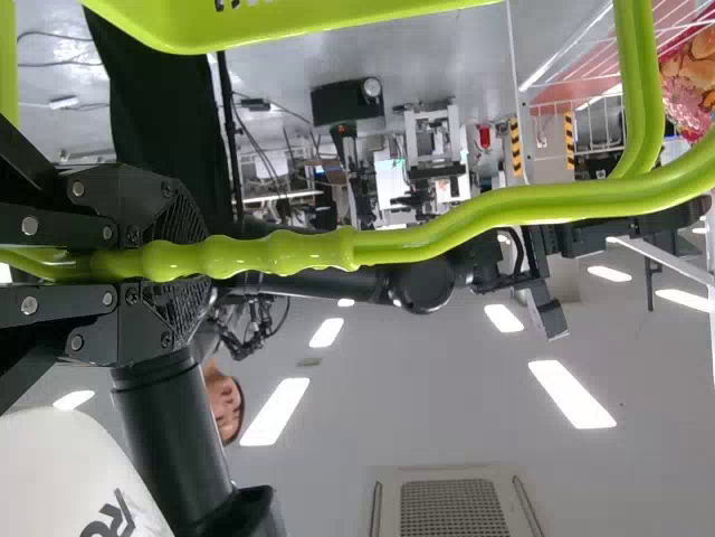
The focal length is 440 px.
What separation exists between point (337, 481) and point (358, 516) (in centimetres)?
30.5

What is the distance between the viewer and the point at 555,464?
2603 millimetres

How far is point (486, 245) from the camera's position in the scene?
1.652 ft

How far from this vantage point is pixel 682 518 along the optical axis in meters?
2.176

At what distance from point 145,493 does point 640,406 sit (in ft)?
11.597

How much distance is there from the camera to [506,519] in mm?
2219

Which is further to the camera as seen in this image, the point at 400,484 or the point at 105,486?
the point at 400,484

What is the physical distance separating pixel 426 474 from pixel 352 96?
2.744m

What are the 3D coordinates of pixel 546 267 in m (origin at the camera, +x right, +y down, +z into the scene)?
(0.219, 0.004, 0.504)

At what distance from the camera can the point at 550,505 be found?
2329mm

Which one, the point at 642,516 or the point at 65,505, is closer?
the point at 65,505

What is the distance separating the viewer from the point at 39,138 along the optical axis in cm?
385.0

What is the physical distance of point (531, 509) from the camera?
228.2 cm

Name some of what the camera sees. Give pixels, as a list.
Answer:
- basket handle (425, 234)

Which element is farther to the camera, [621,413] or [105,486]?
[621,413]

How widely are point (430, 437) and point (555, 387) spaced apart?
1.112 m

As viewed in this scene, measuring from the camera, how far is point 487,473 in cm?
253.3

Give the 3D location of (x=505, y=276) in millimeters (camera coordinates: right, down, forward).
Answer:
(176, 15, 519)
